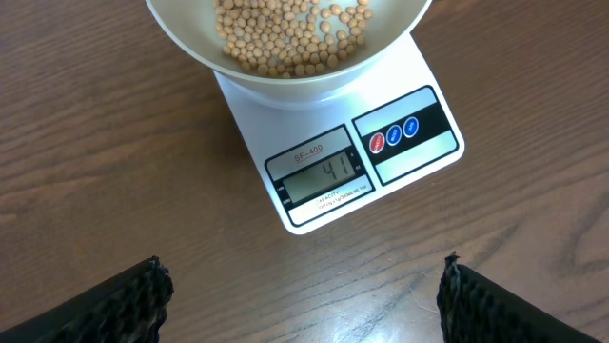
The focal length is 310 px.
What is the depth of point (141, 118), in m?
0.259
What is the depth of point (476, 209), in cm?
24.3
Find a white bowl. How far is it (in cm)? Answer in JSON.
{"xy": [185, 17], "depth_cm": 19.5}
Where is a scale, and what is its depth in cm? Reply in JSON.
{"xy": [345, 144], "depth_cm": 23.3}
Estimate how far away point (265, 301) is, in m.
0.238
